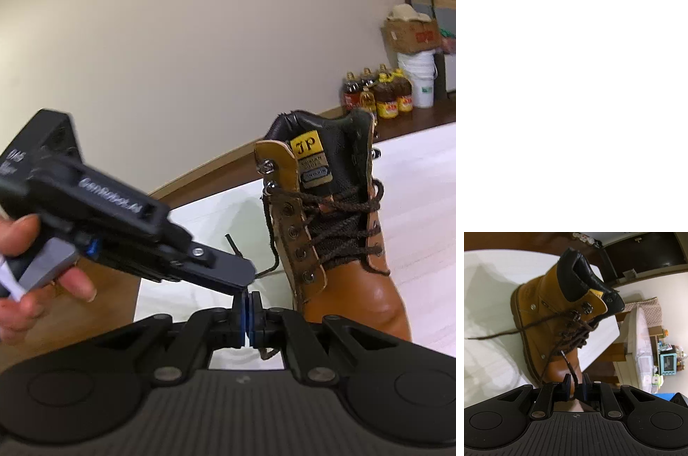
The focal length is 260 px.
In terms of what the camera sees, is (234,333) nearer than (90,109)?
Yes

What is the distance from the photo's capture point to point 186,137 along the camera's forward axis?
1.677m

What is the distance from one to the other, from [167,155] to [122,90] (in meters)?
0.568

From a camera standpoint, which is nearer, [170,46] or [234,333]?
[234,333]

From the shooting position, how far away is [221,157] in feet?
5.928

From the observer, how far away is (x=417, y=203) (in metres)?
0.282

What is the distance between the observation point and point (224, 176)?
5.684 ft

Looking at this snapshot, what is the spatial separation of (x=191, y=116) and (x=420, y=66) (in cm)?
168.8

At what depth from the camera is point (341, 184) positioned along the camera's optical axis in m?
0.166

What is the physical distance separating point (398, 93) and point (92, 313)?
97.34 inches

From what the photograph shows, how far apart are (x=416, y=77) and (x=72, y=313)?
2.974 meters

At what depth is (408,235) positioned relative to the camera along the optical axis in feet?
0.859

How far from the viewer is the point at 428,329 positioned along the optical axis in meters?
0.185

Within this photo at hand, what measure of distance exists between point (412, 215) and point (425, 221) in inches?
0.81

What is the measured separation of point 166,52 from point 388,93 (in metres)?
1.426

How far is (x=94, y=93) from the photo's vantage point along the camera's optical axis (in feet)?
4.423

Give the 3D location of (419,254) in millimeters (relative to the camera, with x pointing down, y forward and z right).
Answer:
(28, 240, 220)

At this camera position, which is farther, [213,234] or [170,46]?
[170,46]

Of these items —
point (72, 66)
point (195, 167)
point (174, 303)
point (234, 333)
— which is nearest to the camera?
point (234, 333)

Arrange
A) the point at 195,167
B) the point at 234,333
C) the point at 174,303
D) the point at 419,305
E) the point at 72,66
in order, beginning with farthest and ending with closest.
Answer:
the point at 195,167, the point at 72,66, the point at 174,303, the point at 419,305, the point at 234,333

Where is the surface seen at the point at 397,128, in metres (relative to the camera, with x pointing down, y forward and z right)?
(-0.673, 1.350, 1.096)

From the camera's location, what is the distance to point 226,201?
43.2 centimetres

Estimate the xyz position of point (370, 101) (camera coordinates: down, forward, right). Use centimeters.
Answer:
(-85.9, 139.8, 92.6)
